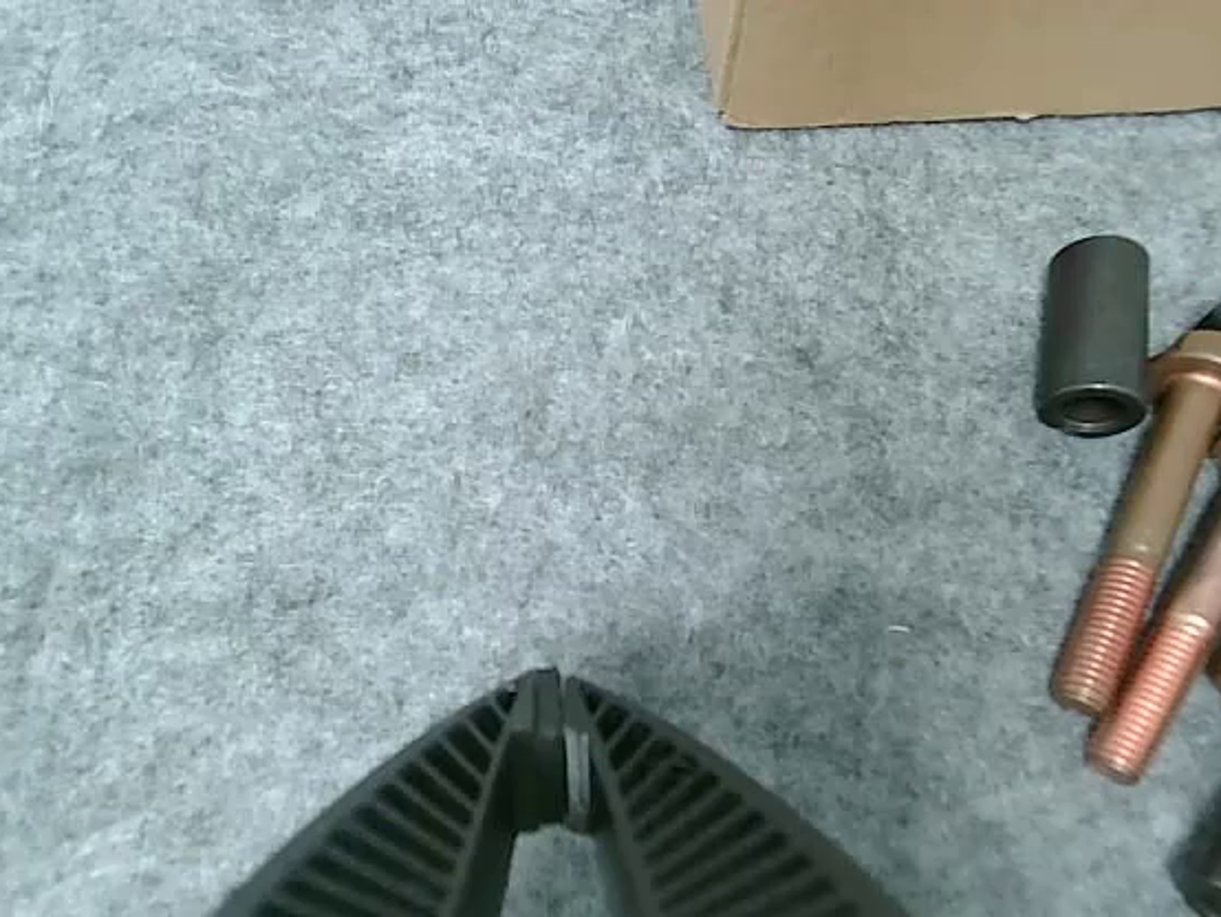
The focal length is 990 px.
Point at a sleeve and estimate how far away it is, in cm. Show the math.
Position in the image: (1094, 336)
Endpoints: (1089, 437), (1096, 237)
Apparent span = sqrt((1096 - 1089)^2 + (437 - 237)^2) = 200 px
Physical span ≈ 3.8 cm
Distance = focal length * physical span / apparent span = 990 * 3.8 / 200 = 18.8 cm
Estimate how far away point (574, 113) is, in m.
0.212
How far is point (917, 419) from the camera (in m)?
0.190
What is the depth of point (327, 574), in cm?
17.2
